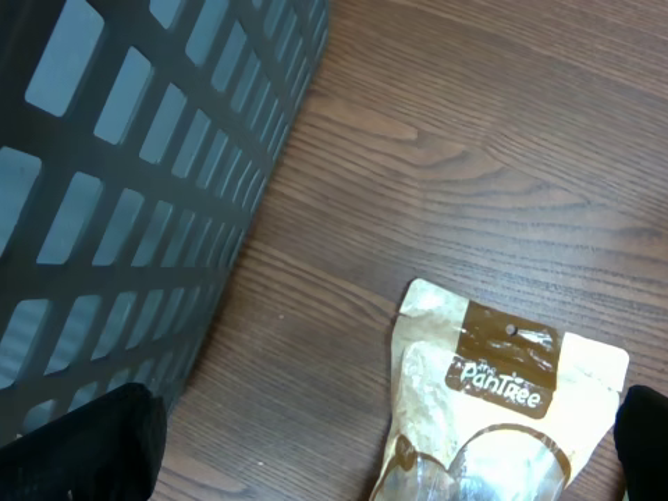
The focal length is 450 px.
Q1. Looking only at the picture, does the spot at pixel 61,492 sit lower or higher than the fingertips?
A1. Lower

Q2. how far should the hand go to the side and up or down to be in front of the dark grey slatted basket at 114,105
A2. Left by 7.1cm and up by 5.4cm

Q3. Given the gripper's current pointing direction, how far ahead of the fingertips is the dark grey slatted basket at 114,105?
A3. Approx. 5.8cm

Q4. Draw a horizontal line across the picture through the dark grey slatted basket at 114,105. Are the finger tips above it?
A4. No

